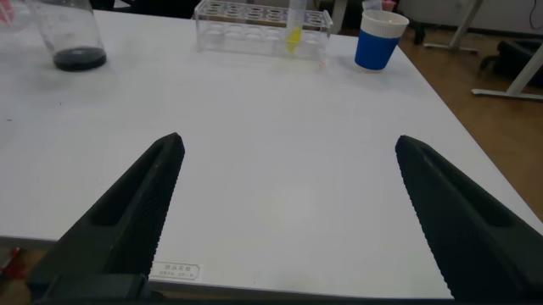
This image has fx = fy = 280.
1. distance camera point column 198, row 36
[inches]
19.5 inches.
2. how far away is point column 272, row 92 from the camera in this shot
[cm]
42.8 centimetres.
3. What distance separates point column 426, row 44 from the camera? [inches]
107.9 inches.
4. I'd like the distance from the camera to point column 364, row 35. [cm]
47.7 centimetres.
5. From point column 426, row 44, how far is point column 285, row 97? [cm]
297.5 centimetres.
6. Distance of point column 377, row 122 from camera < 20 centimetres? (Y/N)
N.
